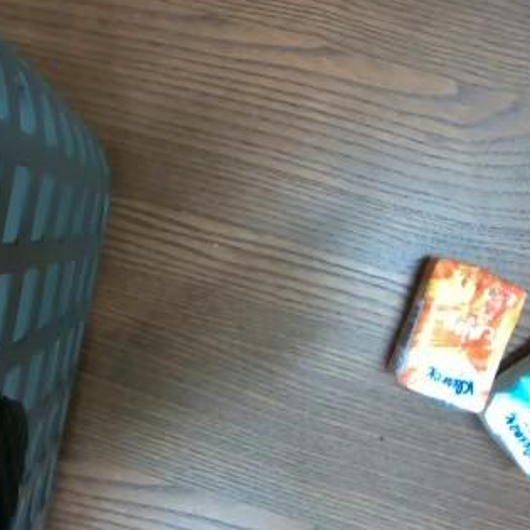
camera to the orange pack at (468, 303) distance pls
30.5 centimeters
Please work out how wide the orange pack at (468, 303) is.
5.5 centimeters
